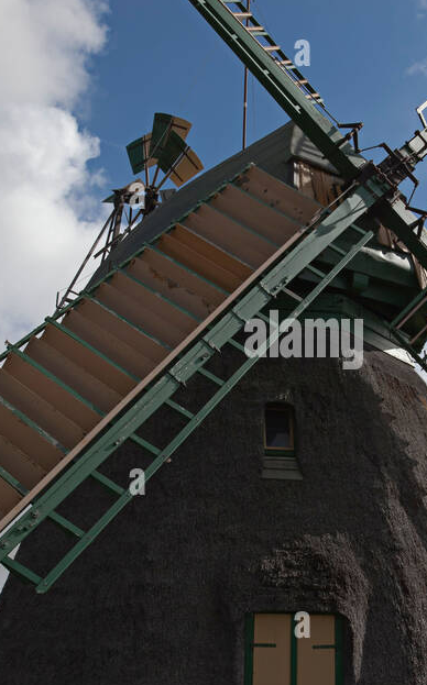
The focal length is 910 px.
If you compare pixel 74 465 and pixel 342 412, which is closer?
pixel 74 465

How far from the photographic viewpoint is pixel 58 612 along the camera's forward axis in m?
11.2

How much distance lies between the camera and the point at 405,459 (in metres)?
12.5

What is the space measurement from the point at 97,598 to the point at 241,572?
69.0 inches

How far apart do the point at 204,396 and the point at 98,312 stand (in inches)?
77.6

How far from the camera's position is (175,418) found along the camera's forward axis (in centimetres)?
1224

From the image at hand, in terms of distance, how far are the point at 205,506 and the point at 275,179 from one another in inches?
178

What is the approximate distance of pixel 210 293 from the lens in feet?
36.3

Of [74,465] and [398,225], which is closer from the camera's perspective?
[74,465]

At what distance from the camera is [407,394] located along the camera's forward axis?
13512 mm

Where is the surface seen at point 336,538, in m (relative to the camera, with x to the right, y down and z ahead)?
(1.54, 2.47, 11.29)

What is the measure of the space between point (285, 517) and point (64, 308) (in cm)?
375

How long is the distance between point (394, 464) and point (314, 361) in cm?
185

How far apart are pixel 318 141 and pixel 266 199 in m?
1.55

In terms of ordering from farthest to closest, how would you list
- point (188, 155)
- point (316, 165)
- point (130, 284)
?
point (188, 155)
point (316, 165)
point (130, 284)

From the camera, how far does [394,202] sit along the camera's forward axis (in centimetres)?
1328

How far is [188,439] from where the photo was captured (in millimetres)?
11930

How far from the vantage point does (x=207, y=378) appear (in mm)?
12129

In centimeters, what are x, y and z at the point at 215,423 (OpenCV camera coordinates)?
(3, 108, 1211)

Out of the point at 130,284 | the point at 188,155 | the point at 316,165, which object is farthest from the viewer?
the point at 188,155

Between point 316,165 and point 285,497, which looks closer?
point 285,497

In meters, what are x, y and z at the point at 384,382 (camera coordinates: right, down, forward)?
(2.51, 0.58, 13.18)

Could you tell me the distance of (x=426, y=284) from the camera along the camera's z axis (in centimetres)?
1380
